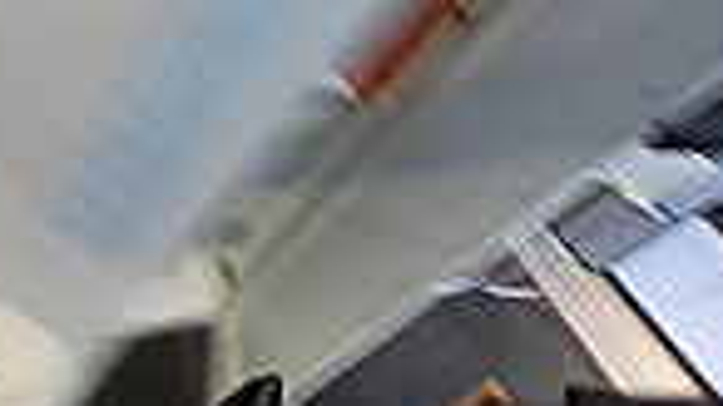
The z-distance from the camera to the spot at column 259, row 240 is 110.0 cm.
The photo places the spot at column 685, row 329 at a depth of 305.6 cm.
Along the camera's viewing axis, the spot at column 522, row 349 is 214.0 cm out.
